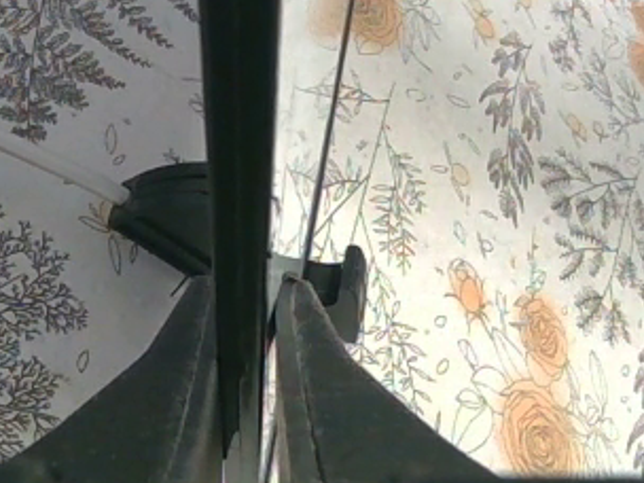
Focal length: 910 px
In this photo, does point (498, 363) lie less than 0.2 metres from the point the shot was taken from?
nope
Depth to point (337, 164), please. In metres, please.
Its depth is about 0.296 metres.
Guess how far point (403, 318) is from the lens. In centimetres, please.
Close to 28.8 centimetres.
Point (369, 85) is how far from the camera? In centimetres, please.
32.3 centimetres from the camera.
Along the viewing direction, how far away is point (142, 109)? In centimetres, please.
25.1 centimetres, roughly.
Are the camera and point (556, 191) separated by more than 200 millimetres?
yep
